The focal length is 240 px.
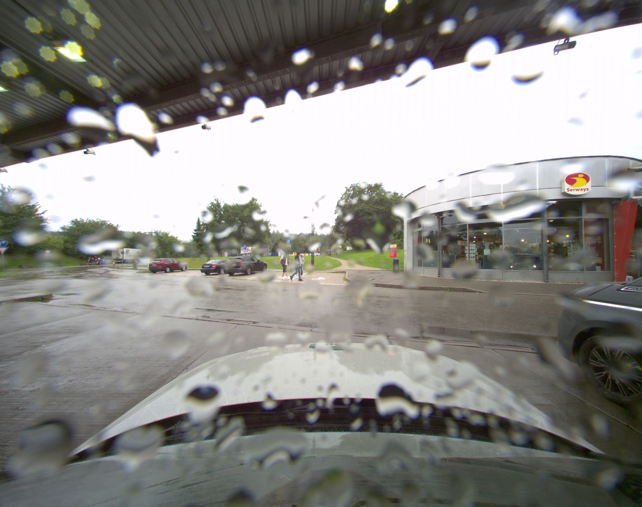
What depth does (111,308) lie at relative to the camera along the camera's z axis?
7.27 meters

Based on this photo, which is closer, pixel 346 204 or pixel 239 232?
pixel 346 204

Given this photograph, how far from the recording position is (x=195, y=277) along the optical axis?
19.1 meters

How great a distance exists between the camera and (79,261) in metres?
53.7

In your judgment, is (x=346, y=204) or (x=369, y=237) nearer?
(x=346, y=204)

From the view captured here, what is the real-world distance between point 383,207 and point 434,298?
34.2 metres

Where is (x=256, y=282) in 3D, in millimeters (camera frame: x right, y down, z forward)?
(-4127, 1774, 14359)

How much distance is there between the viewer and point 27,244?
132ft

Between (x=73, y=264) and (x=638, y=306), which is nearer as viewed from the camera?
(x=638, y=306)

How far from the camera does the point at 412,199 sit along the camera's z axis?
51.9 ft

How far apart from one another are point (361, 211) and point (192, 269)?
2994 centimetres

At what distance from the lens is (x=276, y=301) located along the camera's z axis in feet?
26.8

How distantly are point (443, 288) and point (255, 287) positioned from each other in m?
8.56

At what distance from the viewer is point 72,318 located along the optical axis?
593 cm

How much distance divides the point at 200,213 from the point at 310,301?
5582 cm

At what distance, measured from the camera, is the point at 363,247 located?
46.4 meters

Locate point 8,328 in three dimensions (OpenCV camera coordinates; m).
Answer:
(-6.76, 1.62, 5.12)

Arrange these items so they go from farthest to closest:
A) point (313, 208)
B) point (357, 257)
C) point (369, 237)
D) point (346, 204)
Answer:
point (369, 237), point (346, 204), point (357, 257), point (313, 208)

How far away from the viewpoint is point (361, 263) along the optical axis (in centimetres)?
2627

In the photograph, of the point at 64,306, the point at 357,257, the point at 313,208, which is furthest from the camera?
the point at 357,257

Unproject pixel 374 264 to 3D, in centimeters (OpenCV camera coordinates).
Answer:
(530, 126, 2590)

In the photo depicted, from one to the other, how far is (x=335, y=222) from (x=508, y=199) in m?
36.6

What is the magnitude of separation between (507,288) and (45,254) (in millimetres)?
63878
